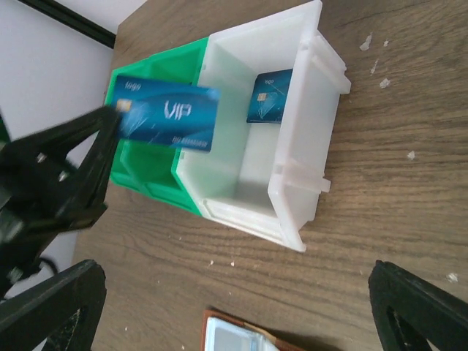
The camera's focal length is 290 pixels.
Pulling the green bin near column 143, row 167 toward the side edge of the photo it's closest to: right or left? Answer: left
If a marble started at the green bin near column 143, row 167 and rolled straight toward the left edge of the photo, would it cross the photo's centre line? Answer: no
